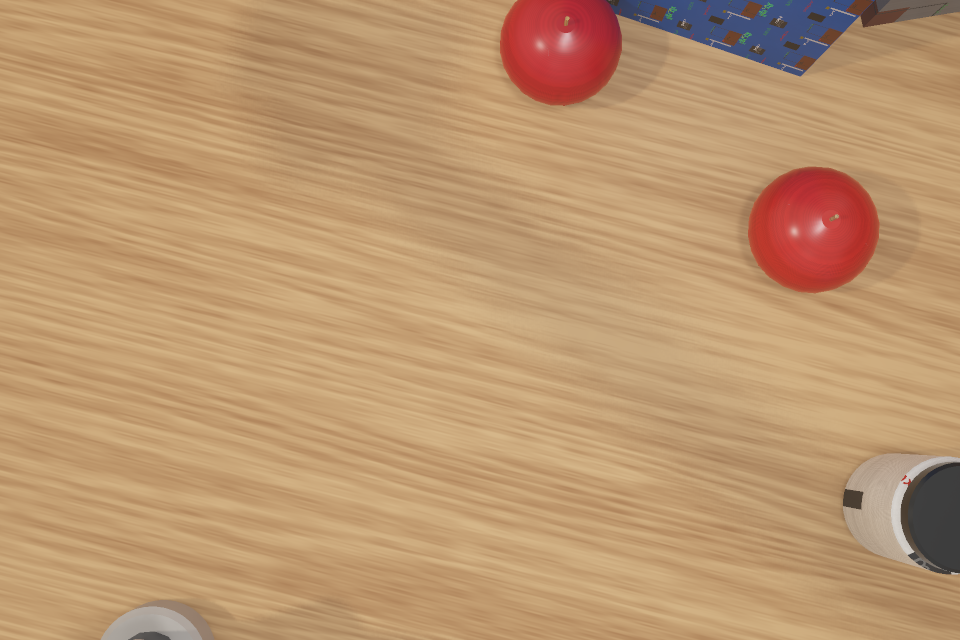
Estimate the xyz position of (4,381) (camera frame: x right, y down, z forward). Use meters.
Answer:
(-0.312, 0.040, 0.750)

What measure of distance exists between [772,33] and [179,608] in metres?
0.522

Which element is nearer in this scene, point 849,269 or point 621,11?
point 849,269

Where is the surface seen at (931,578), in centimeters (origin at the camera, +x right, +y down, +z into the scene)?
(29.6, 16.9, 74.9)

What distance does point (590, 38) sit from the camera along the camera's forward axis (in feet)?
2.318

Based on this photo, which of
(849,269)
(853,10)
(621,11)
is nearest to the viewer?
(853,10)

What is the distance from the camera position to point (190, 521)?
0.744m

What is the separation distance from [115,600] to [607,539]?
0.321m

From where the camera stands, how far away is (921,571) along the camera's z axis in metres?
0.749

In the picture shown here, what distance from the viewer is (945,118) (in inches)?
30.63

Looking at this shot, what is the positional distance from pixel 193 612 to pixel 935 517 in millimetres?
453

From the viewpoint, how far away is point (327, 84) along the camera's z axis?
2.535ft

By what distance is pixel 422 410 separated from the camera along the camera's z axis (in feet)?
2.471

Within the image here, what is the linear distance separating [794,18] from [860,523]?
31.5 centimetres

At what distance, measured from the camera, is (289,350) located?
75.5 centimetres

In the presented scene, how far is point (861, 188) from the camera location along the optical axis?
0.710 m

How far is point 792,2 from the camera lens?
675mm

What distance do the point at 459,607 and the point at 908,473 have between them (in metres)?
0.290

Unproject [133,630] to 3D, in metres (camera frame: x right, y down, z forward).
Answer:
(-0.213, 0.191, 0.702)

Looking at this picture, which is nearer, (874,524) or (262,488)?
(874,524)

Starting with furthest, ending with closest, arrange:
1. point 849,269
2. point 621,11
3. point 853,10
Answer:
point 621,11 → point 849,269 → point 853,10

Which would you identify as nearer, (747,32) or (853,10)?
(853,10)
